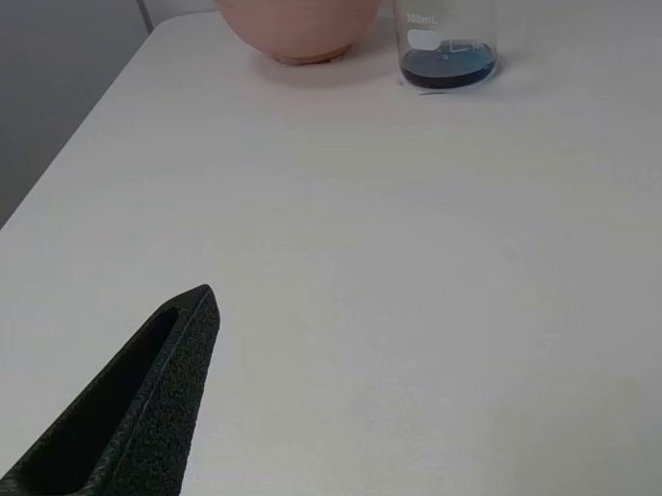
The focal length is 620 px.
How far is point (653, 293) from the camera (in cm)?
28.9
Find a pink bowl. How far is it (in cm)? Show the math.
Pixel: (302, 19)
Edge pixels: (228, 23), (371, 23)
Size in the image = 371 − 228 = 143 px
Real size ≈ 11.1 cm
Depth = focal length × real size ÷ size in the image = 620 × 11.1 ÷ 143 = 48.1 cm
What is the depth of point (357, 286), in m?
0.313
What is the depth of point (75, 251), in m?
0.359
